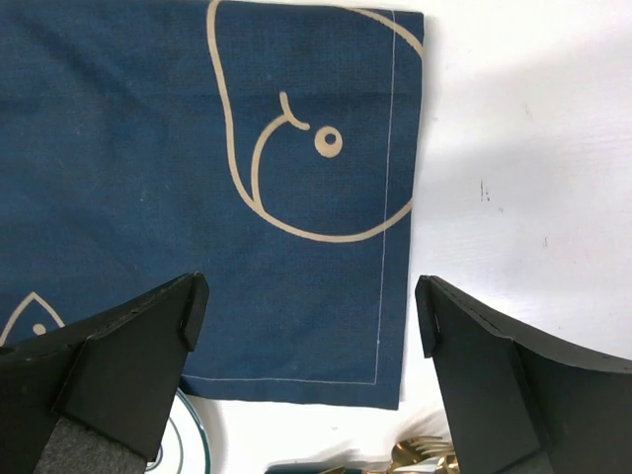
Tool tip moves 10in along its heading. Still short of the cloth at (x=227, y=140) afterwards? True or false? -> false
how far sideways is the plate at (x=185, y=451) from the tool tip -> It comes to 11.4cm left.
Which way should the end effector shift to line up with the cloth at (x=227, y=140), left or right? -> The answer is left.
